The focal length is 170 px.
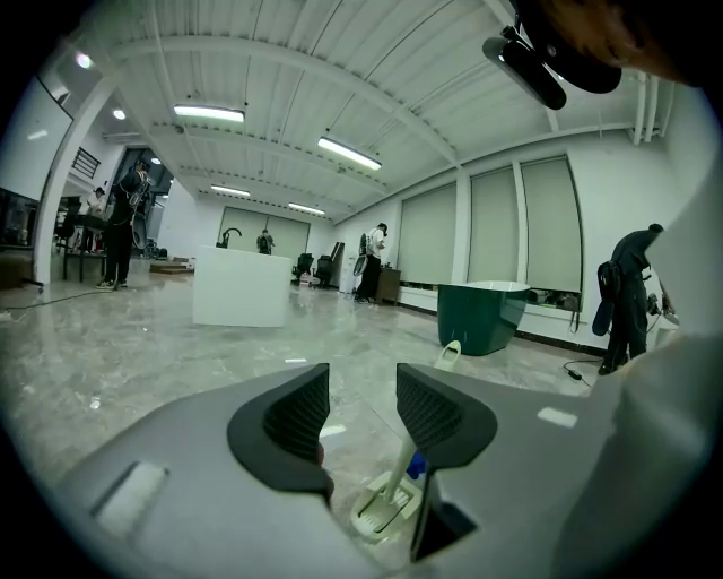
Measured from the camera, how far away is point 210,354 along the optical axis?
0.645m

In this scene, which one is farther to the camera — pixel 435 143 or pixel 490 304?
pixel 435 143

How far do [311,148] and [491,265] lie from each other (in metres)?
3.727

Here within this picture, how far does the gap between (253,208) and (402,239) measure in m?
4.917

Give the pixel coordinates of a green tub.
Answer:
[482, 317]

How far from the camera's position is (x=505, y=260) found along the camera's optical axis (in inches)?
79.53

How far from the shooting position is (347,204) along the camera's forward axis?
5.155 m

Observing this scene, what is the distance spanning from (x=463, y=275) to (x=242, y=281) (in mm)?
2799

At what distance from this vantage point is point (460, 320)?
112.0cm

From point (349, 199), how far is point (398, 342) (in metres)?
4.690

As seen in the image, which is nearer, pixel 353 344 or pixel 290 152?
pixel 353 344

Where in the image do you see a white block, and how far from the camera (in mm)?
(240, 285), 1078 mm

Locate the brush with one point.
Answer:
[395, 477]

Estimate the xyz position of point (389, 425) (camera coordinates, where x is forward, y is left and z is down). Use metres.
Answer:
(0.468, -0.083, 0.466)

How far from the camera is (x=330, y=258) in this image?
5517 millimetres

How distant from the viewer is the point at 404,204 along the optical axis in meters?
3.787

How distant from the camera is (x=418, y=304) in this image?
308.3 centimetres

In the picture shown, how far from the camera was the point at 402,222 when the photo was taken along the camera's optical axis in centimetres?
381.7

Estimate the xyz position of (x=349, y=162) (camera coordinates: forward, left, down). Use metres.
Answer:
(3.048, 0.295, -2.513)

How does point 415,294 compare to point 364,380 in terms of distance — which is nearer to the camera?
point 364,380
